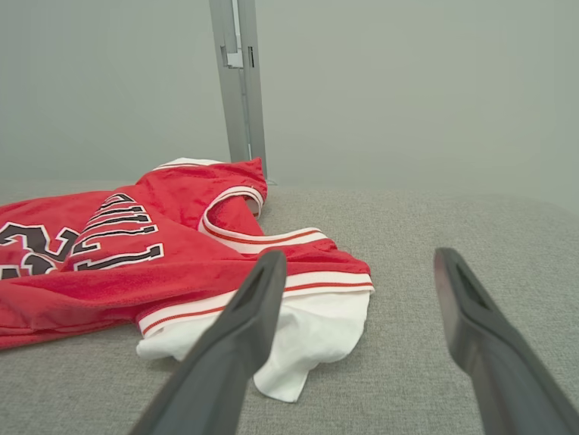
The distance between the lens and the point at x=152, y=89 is 757 mm.
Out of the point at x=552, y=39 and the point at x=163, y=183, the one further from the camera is the point at x=552, y=39.
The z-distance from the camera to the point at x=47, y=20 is 725 mm.
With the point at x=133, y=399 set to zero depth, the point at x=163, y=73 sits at 520 mm.
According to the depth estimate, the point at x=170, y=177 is 402 mm from the camera.
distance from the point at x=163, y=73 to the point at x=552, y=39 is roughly 717 mm
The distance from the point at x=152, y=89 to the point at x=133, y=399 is 661 mm.
